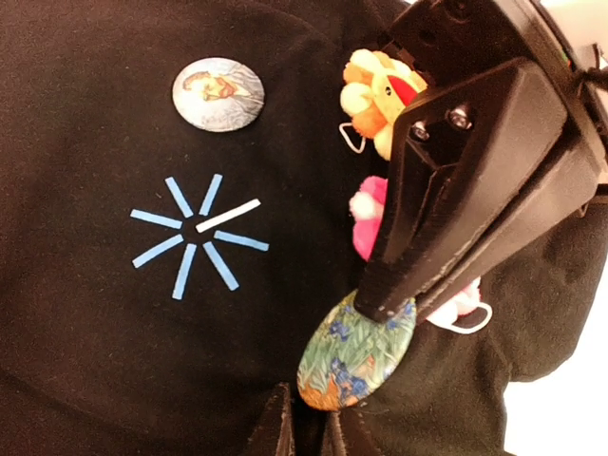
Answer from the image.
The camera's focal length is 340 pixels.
<question>Depth to the light-blue star at (198, 233), please.
1: 31.8 cm
2: 20.0 cm
3: 12.6 cm
4: 50.7 cm</question>
<answer>3</answer>
<question>Depth to the round portrait badge at (218, 92), please.
1: 49.3 cm
2: 14.6 cm
3: 90.4 cm
4: 26.9 cm</question>
<answer>2</answer>
<question>Depth to the brooch at (343, 363), please.
1: 23.4 cm
2: 8.9 cm
3: 14.4 cm</question>
<answer>2</answer>
<question>Relative to the hand, does the round portrait badge at (218, 92) fall on the left or right?
1: right
2: left</question>
<answer>2</answer>
